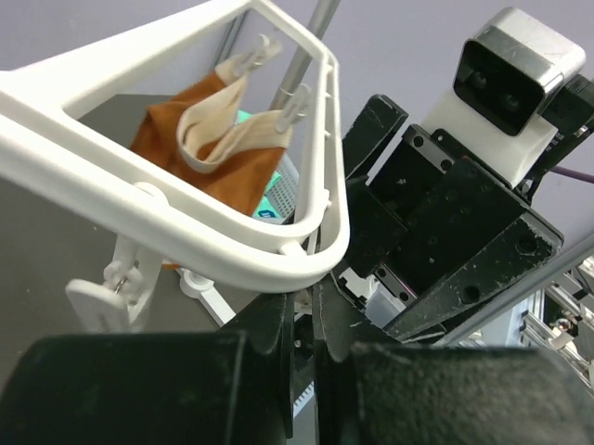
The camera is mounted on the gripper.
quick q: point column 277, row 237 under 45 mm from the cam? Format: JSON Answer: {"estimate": false}
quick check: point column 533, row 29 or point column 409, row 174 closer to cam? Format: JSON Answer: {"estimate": "point column 533, row 29"}
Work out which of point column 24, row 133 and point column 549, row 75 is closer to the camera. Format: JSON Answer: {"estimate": "point column 24, row 133"}
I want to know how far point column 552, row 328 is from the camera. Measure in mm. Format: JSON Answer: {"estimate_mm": 1184}
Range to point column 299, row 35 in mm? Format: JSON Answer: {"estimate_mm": 303}
